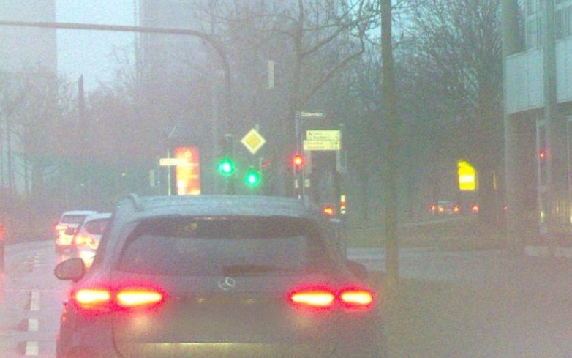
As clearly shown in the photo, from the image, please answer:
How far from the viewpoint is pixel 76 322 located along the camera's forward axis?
13104 mm

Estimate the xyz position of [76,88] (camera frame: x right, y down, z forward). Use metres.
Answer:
(-1.09, -0.47, 13.13)

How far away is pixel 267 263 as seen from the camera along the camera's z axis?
13.3 meters

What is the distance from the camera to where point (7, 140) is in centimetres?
1325

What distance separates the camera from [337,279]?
13.3m

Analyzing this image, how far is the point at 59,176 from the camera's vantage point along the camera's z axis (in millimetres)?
13323

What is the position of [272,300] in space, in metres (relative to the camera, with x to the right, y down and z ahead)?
(-0.07, 0.64, 13.32)

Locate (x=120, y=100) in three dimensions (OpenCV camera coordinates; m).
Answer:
(-0.88, -0.41, 13.35)

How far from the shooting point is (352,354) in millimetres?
13338

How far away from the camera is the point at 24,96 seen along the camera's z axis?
1317cm

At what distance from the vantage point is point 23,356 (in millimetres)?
13174

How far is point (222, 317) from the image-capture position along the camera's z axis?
13320 mm
